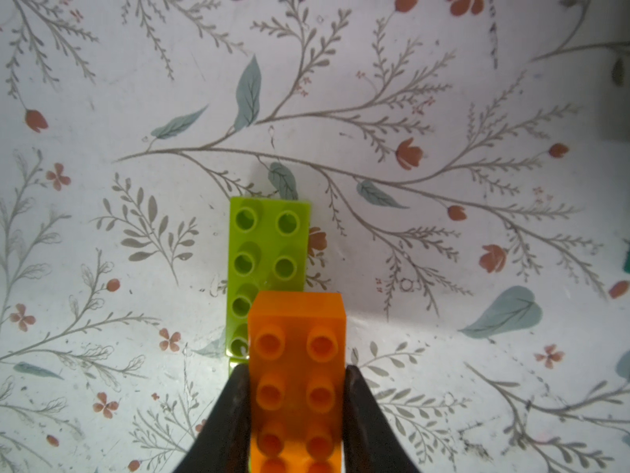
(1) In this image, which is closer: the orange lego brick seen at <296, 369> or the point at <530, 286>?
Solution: the orange lego brick seen at <296, 369>
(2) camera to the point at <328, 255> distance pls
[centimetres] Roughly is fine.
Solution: 12 cm
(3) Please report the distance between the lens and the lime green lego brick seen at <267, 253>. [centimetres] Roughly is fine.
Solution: 10 cm
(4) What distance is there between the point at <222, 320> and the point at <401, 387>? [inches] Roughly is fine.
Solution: 4 in
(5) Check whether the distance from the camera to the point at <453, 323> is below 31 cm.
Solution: yes
